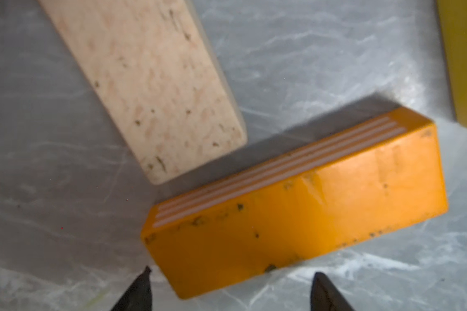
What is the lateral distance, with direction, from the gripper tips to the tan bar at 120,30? 2.5 centimeters to the left
